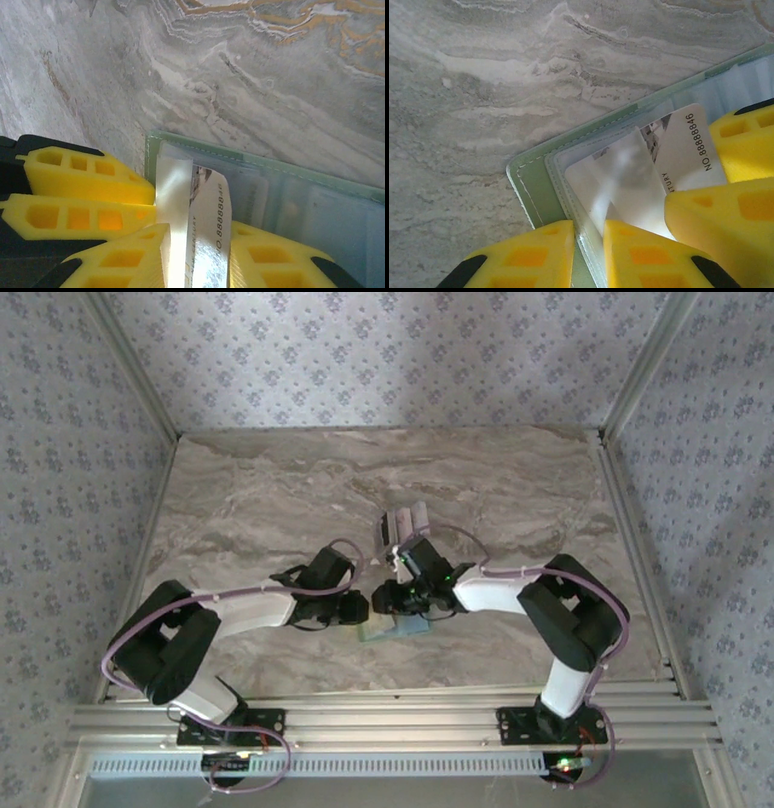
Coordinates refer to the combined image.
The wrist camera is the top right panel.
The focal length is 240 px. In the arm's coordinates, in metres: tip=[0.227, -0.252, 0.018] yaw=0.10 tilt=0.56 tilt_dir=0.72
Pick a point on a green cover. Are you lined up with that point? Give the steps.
Green cover: pixel (533, 180)
Spot straight below the gripper: (587, 233)
Error right in the picture ≈ -0.019 m
Error up in the picture ≈ 0.022 m
Picture right, in the arm's axes = (cos(yaw), sin(yaw)) = (cos(0.10), sin(0.10)) = (0.995, 0.100)
Picture up, in the arm's axes = (-sin(yaw), cos(yaw)) = (-0.100, 0.995)
Move = error right × picture right + error up × picture up = -0.019 × (0.995, 0.100) + 0.022 × (-0.100, 0.995) = (-0.021, 0.020) m
Goal = tip + move = (0.227, -0.252) + (-0.021, 0.020) = (0.206, -0.232) m
Length of the move = √((-0.021)² + 0.020²) = 0.029 m
Lined up (within 0.02 m)? 0.029 ≥ 0.02, so no
